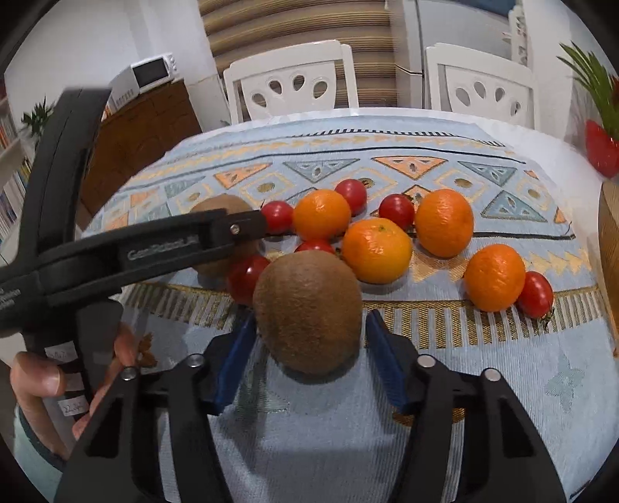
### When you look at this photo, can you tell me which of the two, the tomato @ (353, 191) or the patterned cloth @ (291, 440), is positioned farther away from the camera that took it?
the tomato

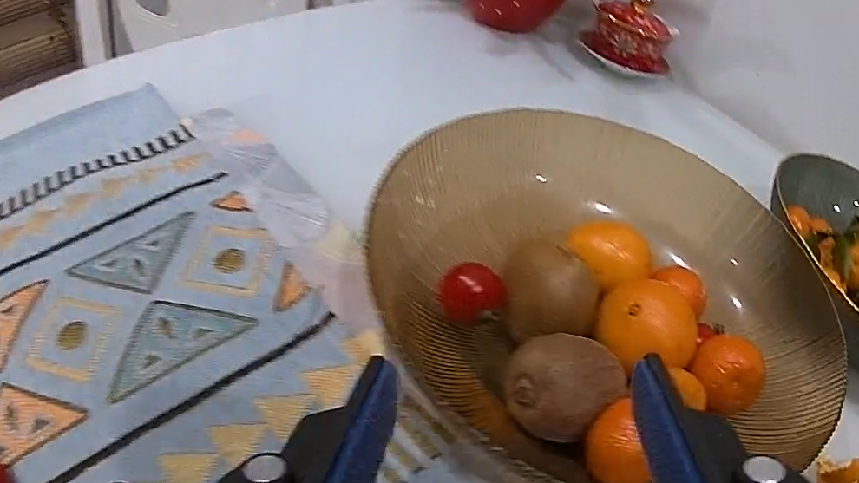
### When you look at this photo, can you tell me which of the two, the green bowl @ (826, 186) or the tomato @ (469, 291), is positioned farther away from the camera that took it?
the green bowl

